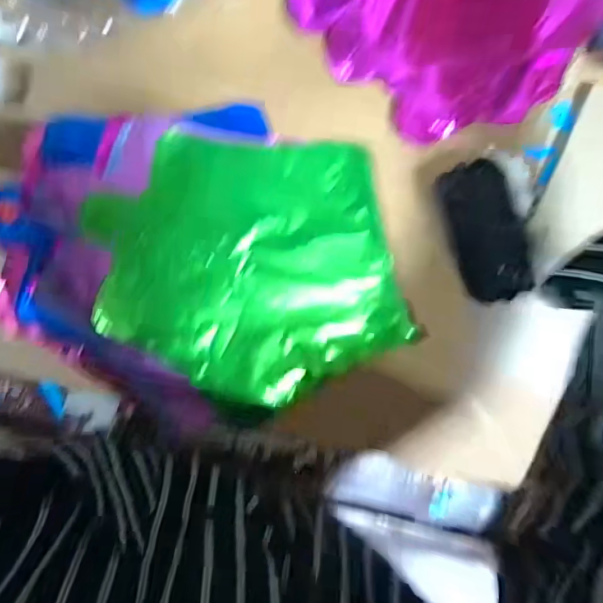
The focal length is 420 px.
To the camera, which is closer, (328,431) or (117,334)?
(117,334)

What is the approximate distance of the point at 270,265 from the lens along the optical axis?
0.34 m

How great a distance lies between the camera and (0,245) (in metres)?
0.30

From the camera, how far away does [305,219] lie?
1.112ft

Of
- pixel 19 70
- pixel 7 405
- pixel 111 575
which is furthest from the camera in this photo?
pixel 7 405

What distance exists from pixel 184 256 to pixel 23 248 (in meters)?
0.12

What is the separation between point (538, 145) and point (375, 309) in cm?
18.8

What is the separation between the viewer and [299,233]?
0.34 meters

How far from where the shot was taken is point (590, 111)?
0.34m

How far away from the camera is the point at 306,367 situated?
359 mm

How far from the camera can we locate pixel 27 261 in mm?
307

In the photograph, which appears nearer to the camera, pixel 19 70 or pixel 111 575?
pixel 111 575

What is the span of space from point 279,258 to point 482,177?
0.17m

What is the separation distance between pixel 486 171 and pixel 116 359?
13.05 inches

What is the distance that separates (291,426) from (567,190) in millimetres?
290

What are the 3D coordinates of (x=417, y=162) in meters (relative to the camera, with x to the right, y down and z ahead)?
(0.091, -0.111, 0.342)

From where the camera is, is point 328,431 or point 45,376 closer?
point 45,376

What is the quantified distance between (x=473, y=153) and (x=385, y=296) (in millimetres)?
131

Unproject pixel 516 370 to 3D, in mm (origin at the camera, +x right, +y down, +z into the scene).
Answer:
(164, 52, 349)

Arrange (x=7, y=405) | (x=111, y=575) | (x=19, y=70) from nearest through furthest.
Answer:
1. (x=111, y=575)
2. (x=19, y=70)
3. (x=7, y=405)

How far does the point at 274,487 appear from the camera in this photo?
1.267ft

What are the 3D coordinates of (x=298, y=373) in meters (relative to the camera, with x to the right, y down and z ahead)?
(-0.004, 0.060, 0.359)

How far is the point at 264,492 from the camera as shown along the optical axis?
0.38 meters
